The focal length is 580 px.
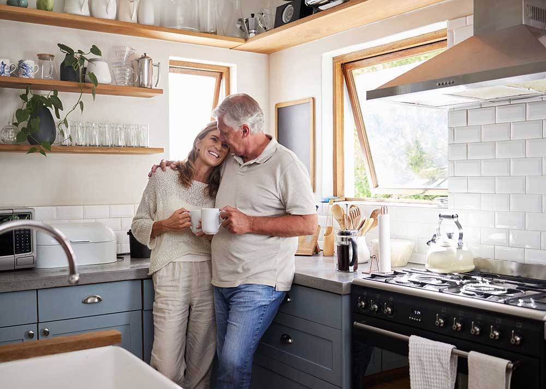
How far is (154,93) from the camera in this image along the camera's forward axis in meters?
3.59

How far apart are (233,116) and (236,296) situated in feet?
2.71

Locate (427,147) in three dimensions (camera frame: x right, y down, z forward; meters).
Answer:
(0.89, -0.27, 3.38)

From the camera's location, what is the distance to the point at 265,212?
2697mm

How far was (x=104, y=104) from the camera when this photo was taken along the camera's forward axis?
3.62m

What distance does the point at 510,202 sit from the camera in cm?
272

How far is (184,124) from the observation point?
4.09 meters

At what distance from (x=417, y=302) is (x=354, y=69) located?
1.85 m

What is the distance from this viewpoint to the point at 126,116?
3703mm

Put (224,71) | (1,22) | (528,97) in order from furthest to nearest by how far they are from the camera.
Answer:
(224,71), (1,22), (528,97)

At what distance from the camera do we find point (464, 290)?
7.56ft

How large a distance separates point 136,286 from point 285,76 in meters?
1.86

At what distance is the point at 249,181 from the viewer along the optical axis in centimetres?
272

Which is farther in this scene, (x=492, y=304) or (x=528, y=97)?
(x=528, y=97)

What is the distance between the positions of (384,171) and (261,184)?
1.24 meters

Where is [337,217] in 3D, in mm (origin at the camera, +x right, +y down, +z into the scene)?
(359, 127, 3271)

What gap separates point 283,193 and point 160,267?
712 millimetres

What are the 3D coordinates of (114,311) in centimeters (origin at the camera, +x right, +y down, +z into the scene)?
(-80, 59, 295)

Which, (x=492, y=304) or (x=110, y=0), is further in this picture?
(x=110, y=0)

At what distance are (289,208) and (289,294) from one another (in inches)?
19.0

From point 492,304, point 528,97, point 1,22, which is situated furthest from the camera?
point 1,22

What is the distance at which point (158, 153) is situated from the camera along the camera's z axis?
3711 mm

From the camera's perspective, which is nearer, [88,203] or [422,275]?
[422,275]
